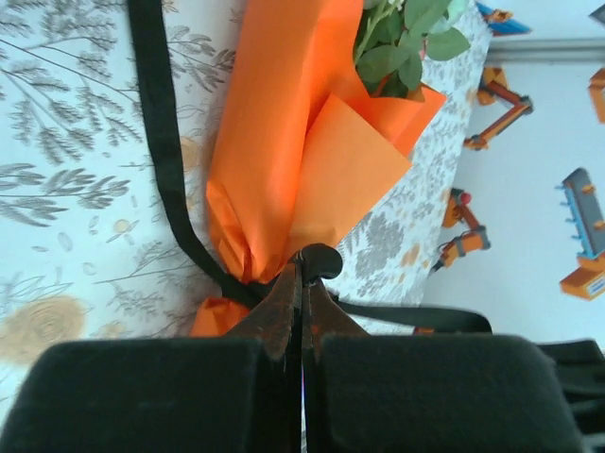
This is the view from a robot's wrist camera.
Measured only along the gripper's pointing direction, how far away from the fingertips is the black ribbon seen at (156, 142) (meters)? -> Something like 0.12 meters.
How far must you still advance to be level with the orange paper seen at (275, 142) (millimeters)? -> 116 millimeters forward.
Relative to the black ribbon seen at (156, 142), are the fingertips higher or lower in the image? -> The fingertips are lower in the image.
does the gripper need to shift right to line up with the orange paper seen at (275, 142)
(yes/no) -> No
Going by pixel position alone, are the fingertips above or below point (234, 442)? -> In the 2D image, the fingertips are above point (234, 442).
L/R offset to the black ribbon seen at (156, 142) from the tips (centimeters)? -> 10 centimeters to the left, roughly.
